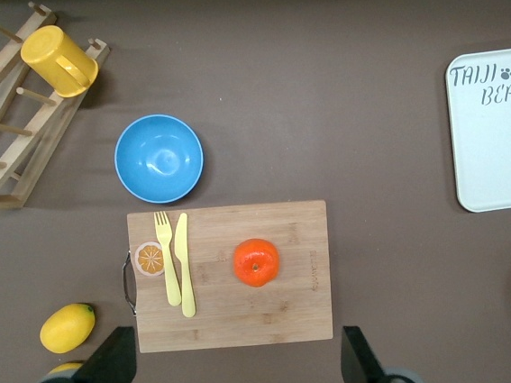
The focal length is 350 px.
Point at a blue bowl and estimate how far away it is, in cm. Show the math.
Position in the image: (159, 150)
Edges: (114, 159), (203, 159)
Span in the image = 203 - 114 = 89 px
Physical span: about 13.3 cm
Depth = focal length * physical span / span in the image = 350 * 13.3 / 89 = 52.3 cm
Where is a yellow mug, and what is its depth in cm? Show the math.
Position in the image: (49, 51)
Edges: (43, 78), (76, 44)
Span in the image = sqrt((76 - 43)^2 + (78 - 44)^2) = 47 px
Physical span: about 6.7 cm
Depth = focal length * physical span / span in the image = 350 * 6.7 / 47 = 49.9 cm
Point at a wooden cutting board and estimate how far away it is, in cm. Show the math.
Position in the image: (287, 310)
Edges: (136, 282), (329, 269)
Span in the image = sqrt((329 - 136)^2 + (282 - 269)^2) = 193 px
Physical span: about 32.1 cm
Depth = focal length * physical span / span in the image = 350 * 32.1 / 193 = 58.2 cm
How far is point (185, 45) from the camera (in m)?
0.58
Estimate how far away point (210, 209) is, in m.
0.58
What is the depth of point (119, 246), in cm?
59.0
